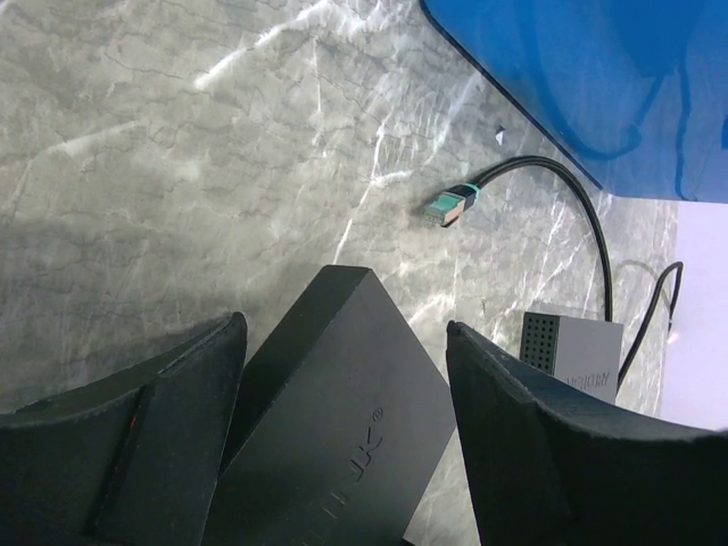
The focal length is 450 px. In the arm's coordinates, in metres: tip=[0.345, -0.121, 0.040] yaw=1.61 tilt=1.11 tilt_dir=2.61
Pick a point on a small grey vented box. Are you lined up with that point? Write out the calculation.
Small grey vented box: pixel (572, 347)
Spot straight below the gripper: (337, 327)
Gap right in the image ≈ 0.230 m
Gap up in the image ≈ -0.037 m
Image right, in the arm's axes = (cos(yaw), sin(yaw)) = (cos(1.61), sin(1.61)) = (-0.039, 0.999)
Image up, in the arm's axes = (-sin(yaw), cos(yaw)) = (-0.999, -0.039)
Move = gap right × image right + gap up × image up = 0.230 × (-0.039, 0.999) + (-0.037) × (-0.999, -0.039) = (0.028, 0.231) m
Goal = tip + move = (0.345, -0.121) + (0.028, 0.231) = (0.373, 0.110) m
Length of the move = √(0.028² + 0.231²) = 0.233 m
Lined up (within 0.02 m)? 0.233 ≥ 0.02, so no
